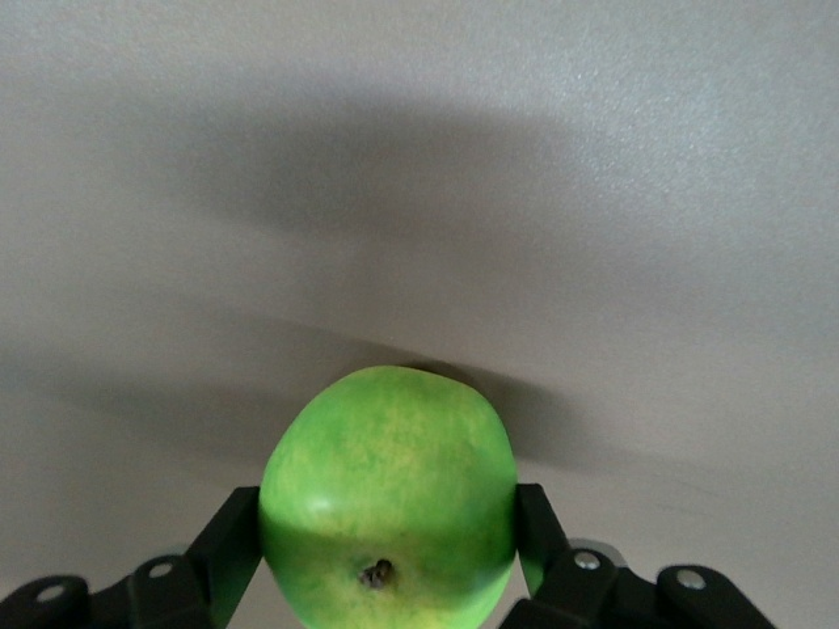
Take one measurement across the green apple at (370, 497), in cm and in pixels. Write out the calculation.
True span: about 6.8 cm
Edges: (260, 497), (513, 497)
Apparent span = 513 - 260 = 253 px
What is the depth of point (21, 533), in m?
0.232
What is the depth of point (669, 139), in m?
0.144
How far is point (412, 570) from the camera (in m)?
0.122
